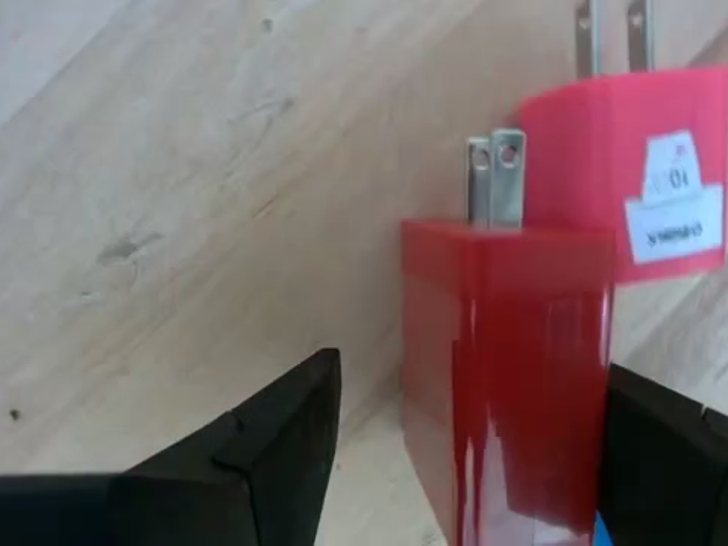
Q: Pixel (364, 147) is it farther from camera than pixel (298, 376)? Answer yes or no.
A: yes
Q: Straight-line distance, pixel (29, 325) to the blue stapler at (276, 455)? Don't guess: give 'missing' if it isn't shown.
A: missing
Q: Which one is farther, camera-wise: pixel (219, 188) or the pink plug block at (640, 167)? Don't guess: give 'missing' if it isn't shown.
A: pixel (219, 188)
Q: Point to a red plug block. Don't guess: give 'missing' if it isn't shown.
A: (510, 349)
